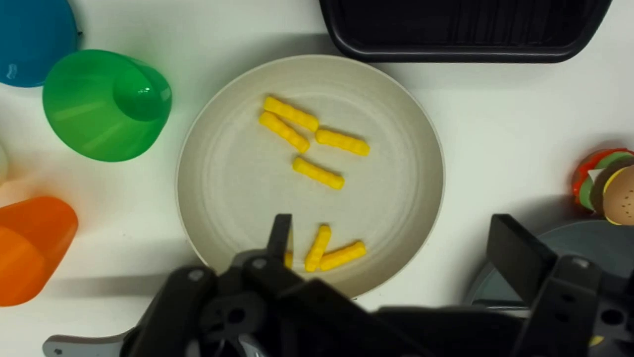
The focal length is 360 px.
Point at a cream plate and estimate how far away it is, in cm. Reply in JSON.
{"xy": [213, 164], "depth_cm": 34.2}
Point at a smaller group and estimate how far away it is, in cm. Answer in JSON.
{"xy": [343, 255], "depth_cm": 37.9}
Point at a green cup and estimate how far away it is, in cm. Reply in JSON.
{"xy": [94, 114], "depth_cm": 27.6}
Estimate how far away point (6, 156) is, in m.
0.326
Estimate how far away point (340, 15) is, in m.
0.286
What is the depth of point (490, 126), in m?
0.360
